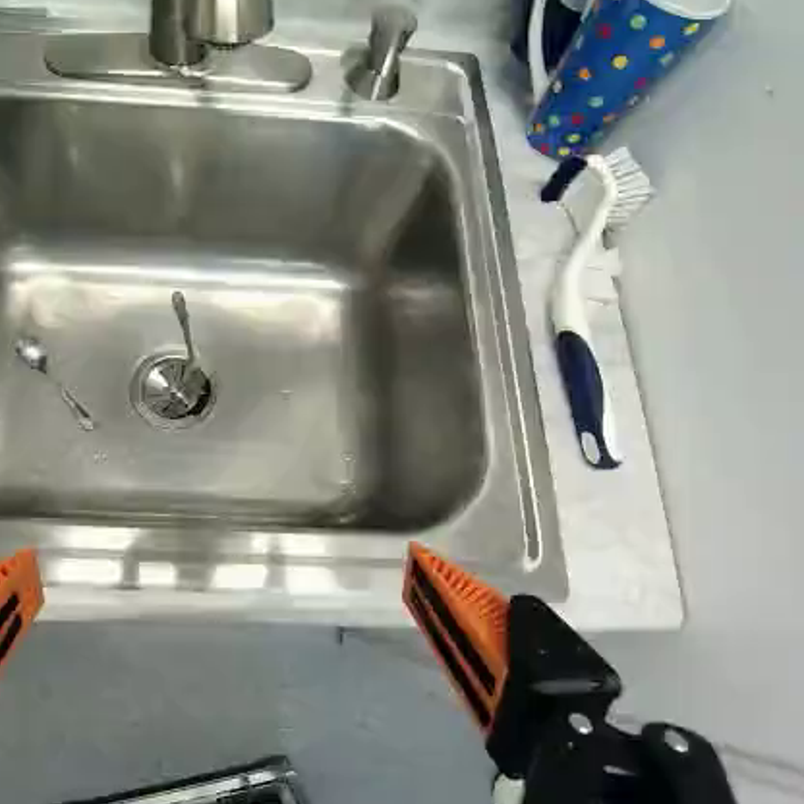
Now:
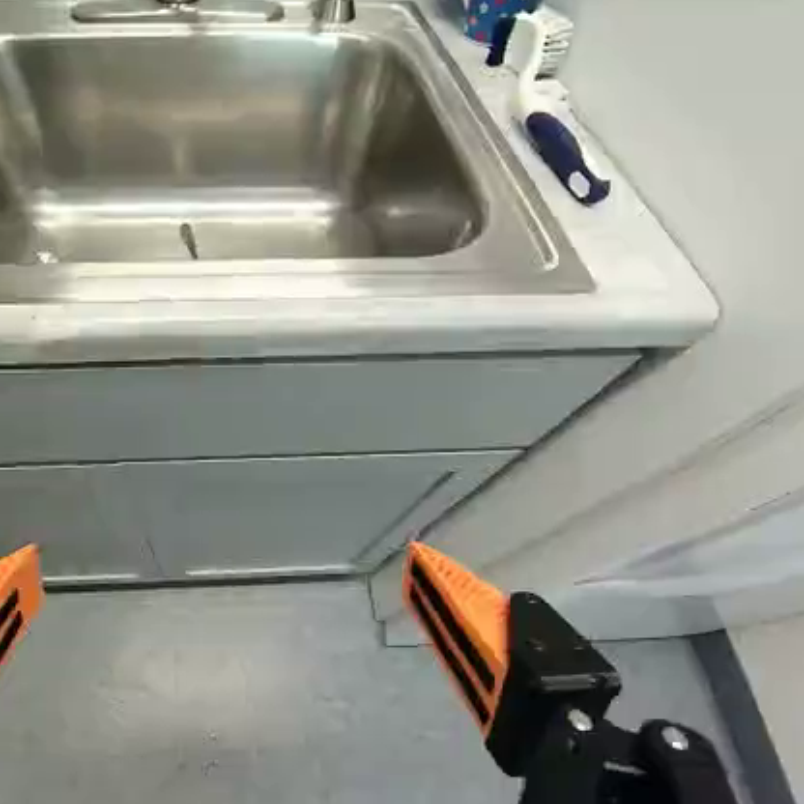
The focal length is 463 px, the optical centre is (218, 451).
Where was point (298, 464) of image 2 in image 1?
hidden
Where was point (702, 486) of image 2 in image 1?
hidden
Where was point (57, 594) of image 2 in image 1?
hidden
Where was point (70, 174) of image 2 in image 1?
[48, 230]
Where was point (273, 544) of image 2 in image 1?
hidden
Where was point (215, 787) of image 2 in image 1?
[179, 758]
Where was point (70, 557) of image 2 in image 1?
hidden
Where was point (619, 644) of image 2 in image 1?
hidden
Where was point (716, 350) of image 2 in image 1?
[666, 654]
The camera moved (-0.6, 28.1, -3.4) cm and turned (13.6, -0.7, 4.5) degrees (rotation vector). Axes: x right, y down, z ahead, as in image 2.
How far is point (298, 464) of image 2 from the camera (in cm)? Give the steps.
In image 1: hidden, so can't triangulate
Depth: about 50.5 cm
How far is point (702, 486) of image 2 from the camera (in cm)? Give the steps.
In image 1: hidden, so can't triangulate
Depth: about 35.0 cm
